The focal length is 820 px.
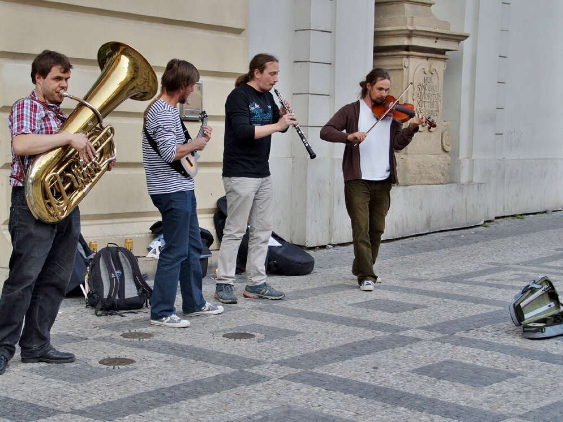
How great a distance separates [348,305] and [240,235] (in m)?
0.99

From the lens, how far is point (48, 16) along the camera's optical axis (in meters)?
6.66

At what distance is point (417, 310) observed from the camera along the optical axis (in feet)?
20.1

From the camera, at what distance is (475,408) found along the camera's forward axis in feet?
12.9

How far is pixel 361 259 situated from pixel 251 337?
1963 millimetres

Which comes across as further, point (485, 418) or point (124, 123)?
point (124, 123)

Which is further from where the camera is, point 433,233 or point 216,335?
point 433,233

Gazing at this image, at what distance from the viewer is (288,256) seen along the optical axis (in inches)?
300

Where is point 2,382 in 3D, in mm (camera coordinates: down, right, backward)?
(880, -1429, -4189)

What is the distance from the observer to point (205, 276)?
7.54 metres

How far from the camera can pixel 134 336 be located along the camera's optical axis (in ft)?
17.1

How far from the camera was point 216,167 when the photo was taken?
8201mm

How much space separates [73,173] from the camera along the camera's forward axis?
4453 millimetres

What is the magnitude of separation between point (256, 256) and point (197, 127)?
205 cm

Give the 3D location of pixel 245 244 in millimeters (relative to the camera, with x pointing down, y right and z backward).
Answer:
(305, -334, -7581)

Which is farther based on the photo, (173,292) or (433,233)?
(433,233)

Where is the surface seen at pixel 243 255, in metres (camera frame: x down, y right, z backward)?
(0.42, -0.36, -7.60)

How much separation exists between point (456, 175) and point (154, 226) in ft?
18.4

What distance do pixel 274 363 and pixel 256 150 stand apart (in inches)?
83.5

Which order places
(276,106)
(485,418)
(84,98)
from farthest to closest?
(276,106)
(84,98)
(485,418)

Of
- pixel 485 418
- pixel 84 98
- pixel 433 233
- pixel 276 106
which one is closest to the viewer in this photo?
pixel 485 418

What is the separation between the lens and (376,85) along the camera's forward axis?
22.7 ft

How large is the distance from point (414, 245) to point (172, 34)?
13.1 ft
